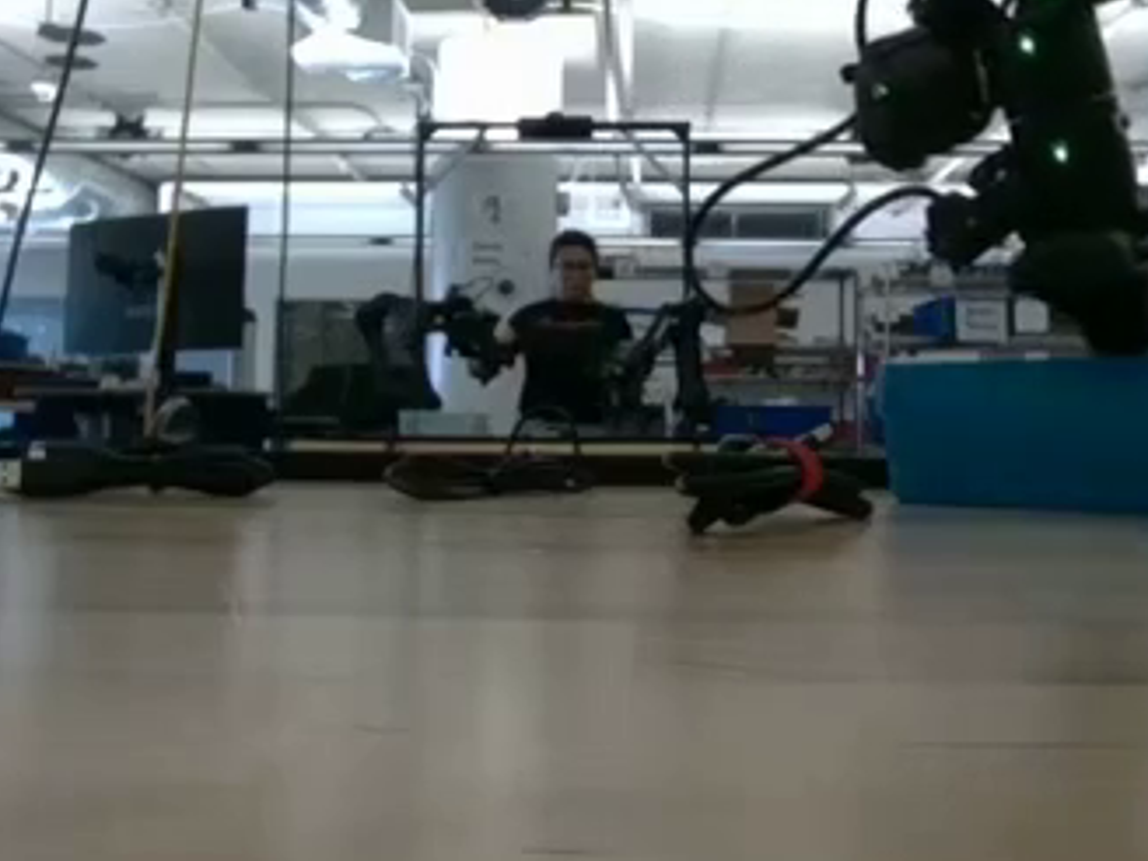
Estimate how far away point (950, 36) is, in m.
0.62
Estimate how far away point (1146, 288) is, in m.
0.57
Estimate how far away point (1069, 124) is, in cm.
58.3
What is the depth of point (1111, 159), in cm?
58.5
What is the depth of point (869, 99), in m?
0.64
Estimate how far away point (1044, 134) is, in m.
0.59
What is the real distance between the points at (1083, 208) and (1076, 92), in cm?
5.9
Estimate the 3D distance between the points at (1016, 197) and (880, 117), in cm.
8.8
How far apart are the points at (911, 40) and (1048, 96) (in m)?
0.10
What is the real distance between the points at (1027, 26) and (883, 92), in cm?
8.4
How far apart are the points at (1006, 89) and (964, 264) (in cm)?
9.7
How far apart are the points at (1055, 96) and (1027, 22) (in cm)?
4.0
